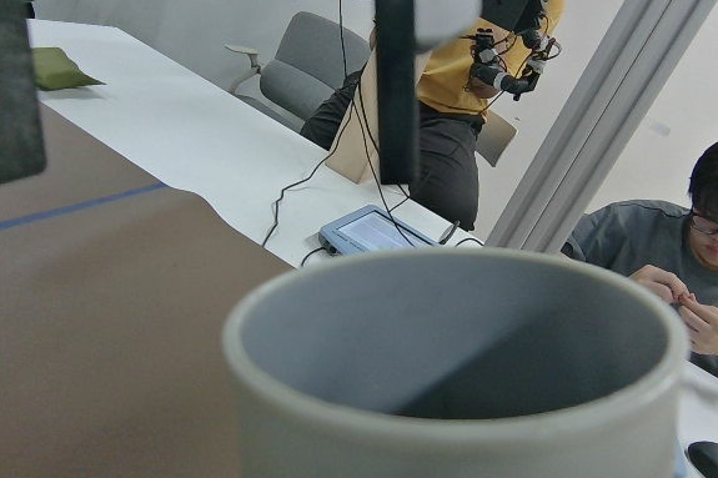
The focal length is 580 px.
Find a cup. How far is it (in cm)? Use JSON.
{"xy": [422, 372], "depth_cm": 14.6}
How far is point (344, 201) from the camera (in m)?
1.16
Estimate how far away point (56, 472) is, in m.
0.34
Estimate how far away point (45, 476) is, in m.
0.34
